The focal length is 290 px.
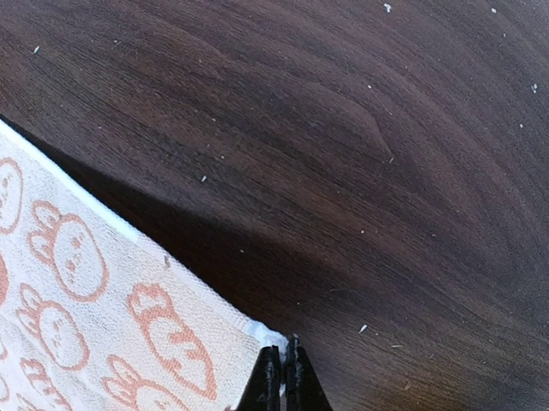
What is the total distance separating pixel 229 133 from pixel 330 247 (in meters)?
0.07

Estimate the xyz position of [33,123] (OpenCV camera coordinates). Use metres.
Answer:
(-0.153, -0.050, 0.131)

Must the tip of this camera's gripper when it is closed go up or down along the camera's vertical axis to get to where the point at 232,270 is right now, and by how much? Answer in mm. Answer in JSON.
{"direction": "up", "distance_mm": 24}

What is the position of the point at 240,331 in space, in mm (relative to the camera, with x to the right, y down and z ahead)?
(-18, 62, 131)

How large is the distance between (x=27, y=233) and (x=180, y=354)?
0.12 m

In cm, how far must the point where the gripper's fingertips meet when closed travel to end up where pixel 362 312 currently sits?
5.6

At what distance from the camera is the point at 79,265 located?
0.13m

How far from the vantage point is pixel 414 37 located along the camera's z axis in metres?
0.13

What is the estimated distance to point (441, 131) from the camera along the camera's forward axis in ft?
0.43

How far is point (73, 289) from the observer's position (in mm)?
131

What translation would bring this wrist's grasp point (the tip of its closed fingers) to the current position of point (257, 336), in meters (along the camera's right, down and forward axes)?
(-0.012, 0.010, 0.038)

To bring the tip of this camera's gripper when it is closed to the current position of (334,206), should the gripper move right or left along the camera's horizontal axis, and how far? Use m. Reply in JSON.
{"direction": "right", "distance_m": 0.024}

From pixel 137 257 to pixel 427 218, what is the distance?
5.69 inches

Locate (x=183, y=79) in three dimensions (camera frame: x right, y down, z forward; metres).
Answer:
(-0.047, -0.062, 0.130)

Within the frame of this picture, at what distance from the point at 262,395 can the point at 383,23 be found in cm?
17.1

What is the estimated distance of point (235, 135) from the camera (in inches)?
5.14

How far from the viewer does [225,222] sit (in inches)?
5.18

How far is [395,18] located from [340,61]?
0.151 ft

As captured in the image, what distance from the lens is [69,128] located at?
5.15 inches

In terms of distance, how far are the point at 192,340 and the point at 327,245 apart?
3.23 inches

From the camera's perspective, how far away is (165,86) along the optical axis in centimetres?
13.0

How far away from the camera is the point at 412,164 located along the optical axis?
13.0 centimetres
